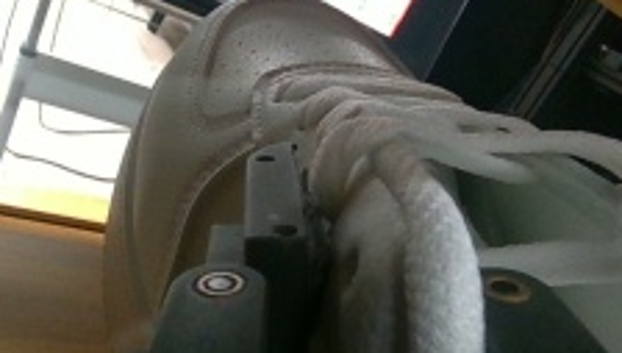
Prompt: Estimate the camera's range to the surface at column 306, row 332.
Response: Around 3.4 inches

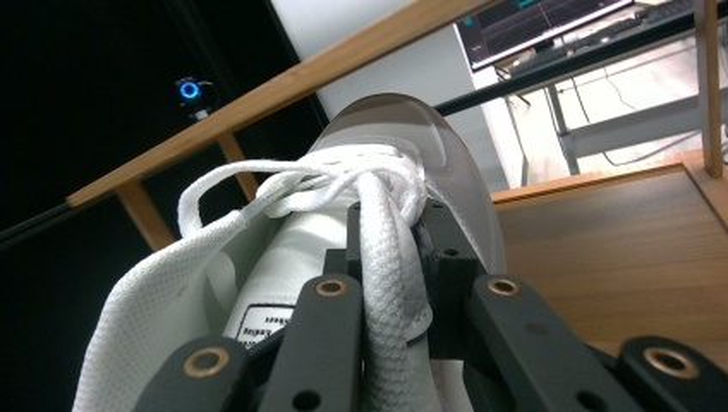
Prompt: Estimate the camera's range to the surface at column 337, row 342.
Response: Around 2.4 inches

